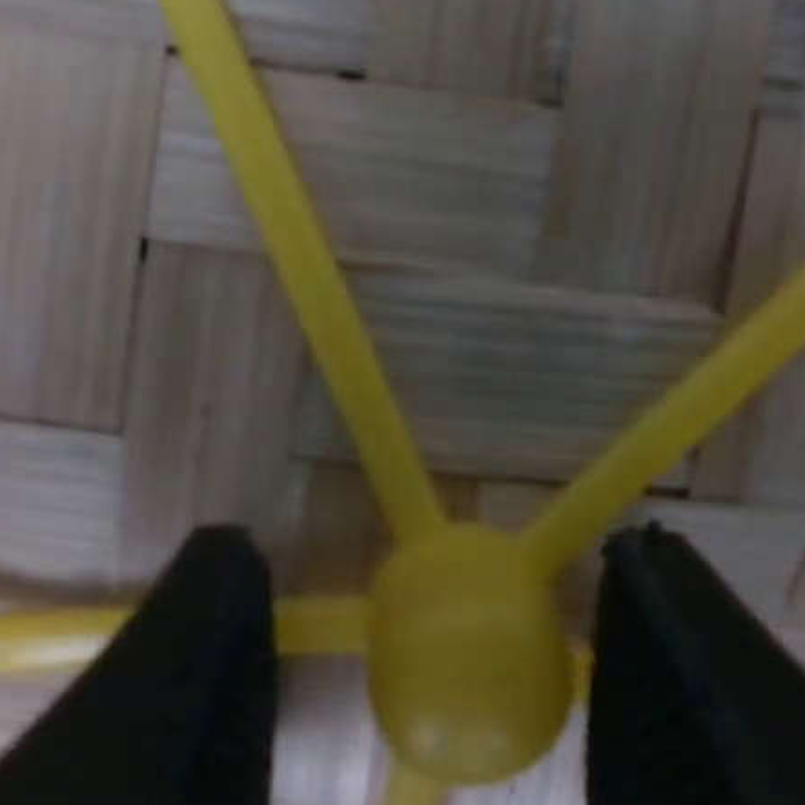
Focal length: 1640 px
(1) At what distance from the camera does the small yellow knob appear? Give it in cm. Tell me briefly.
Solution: Maybe 11 centimeters.
